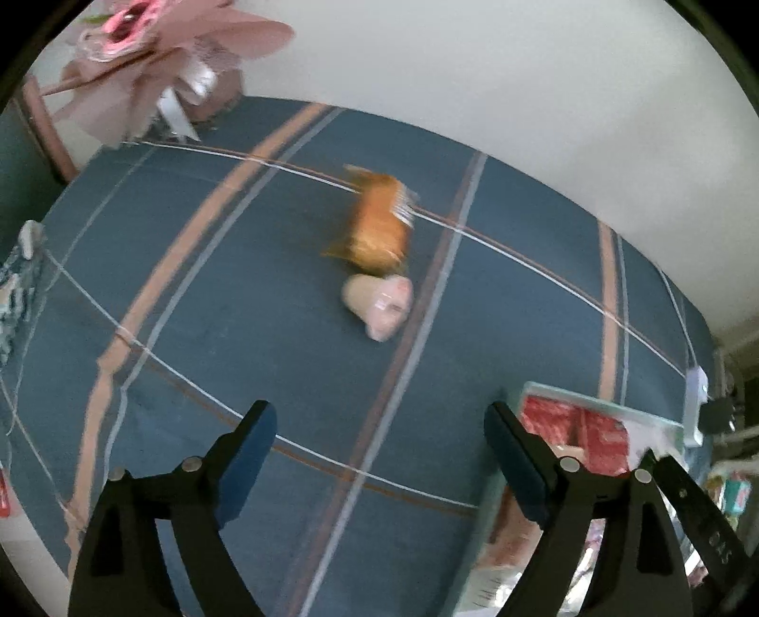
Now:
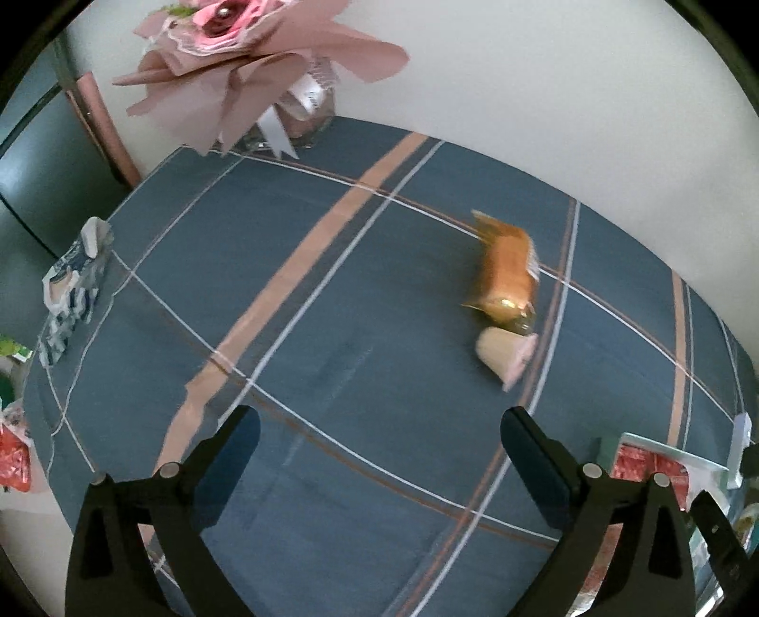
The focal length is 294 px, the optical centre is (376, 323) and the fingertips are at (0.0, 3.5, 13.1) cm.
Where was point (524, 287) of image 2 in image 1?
[390, 232]
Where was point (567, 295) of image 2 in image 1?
[459, 242]
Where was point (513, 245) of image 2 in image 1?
[382, 192]
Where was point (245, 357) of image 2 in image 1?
[142, 328]
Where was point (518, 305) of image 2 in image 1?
[381, 248]
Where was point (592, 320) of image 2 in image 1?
[491, 267]
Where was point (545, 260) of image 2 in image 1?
[433, 209]
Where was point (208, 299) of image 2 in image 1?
[115, 281]
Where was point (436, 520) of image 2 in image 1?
[317, 479]
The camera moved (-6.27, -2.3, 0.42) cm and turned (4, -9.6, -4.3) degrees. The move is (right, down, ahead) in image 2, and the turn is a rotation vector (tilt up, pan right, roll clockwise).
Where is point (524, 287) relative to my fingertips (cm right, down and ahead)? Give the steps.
In image 1: (390, 232)
Lens distortion: too large to triangulate
Depth by eye ≈ 20.0 cm
Right of the camera ≈ 11.1 cm
Down from the camera ≈ -2.7 cm
From the fingertips = (right, down, depth) - fingertips = (11.1, -2.7, 20.0) - (0.0, 3.5, 13.1) = (11.1, -6.2, 6.9) cm
Is that point where the fingertips would close? no
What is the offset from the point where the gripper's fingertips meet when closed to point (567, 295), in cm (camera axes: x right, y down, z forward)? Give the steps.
In image 1: (459, 242)
Lens distortion: too large to triangulate
Depth by eye ≈ 24.5 cm
Right of the camera ≈ 18.8 cm
Down from the camera ≈ -2.7 cm
From the fingertips = (right, down, depth) - fingertips = (18.8, -2.7, 24.5) - (0.0, 3.5, 13.1) = (18.8, -6.2, 11.4) cm
Is that point where the fingertips would close? no
